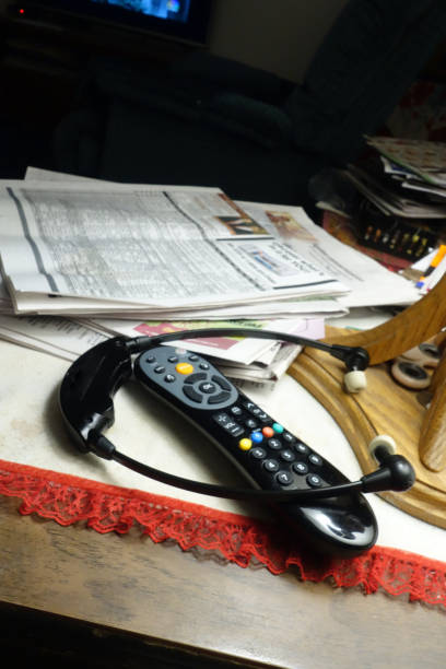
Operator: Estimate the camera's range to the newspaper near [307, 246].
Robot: 75.2 centimeters
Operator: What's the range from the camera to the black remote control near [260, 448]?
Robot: 42.5 centimeters
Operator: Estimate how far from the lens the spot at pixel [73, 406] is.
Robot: 43.6 centimeters
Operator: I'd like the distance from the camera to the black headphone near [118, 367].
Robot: 47.5 centimeters
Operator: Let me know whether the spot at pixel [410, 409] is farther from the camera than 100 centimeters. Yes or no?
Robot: No
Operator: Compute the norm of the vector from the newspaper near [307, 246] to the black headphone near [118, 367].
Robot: 33.5 centimeters
